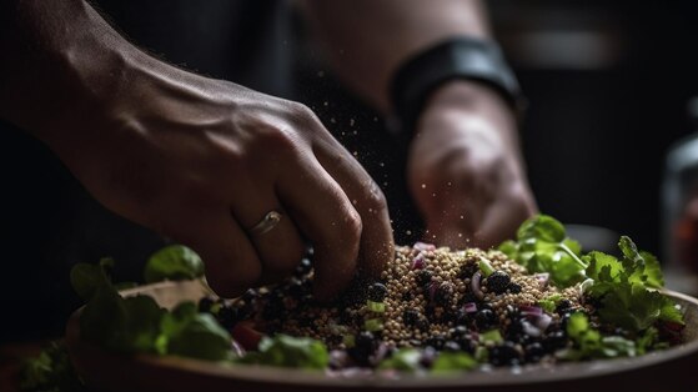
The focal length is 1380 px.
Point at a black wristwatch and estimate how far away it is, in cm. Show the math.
Pixel: (446, 70)
Endpoints: (391, 94), (506, 61)
Size in pixels = sqrt((506 - 391)^2 + (94 - 61)^2) = 120 px
Actual size ≈ 6.5 cm
Depth = focal length * actual size / size in pixels = 1380 * 6.5 / 120 = 74.8 cm
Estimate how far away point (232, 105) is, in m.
0.457
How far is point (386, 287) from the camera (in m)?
0.482
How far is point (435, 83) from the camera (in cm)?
73.6
